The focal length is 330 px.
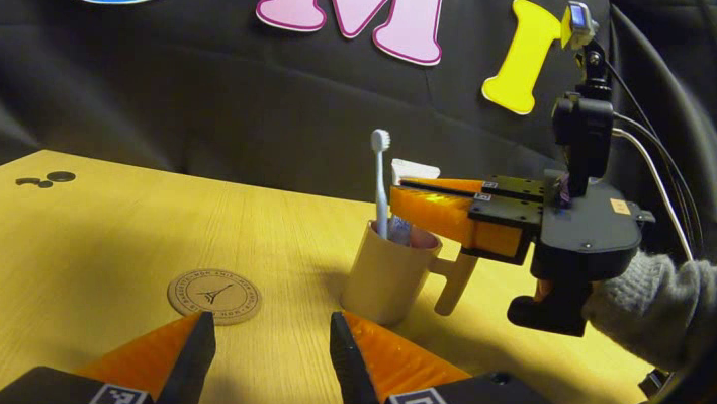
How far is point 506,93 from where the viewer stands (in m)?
0.640

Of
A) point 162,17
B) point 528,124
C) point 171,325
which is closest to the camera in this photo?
point 171,325

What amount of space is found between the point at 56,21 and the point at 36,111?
0.694 feet

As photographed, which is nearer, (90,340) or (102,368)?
(102,368)

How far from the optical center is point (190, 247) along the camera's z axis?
0.346m

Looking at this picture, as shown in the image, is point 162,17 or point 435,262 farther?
point 162,17

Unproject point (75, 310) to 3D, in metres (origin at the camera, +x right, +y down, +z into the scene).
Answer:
(-0.226, 0.115, 0.180)

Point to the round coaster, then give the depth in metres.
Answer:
(213, 296), 0.278 metres

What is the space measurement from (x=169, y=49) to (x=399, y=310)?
0.542 meters

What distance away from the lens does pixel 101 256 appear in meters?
0.259

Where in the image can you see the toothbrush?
(379, 178)

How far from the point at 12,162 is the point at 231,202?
454mm

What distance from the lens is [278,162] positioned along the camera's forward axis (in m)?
0.593

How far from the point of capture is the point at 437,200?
264 mm

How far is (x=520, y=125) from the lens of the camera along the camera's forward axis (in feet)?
2.272

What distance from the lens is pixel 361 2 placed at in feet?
1.504

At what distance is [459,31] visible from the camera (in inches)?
21.30

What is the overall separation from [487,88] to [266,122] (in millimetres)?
470

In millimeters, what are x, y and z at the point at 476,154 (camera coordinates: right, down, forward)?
(275, -114, 700)

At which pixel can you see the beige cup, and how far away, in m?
[386, 275], 0.300 m
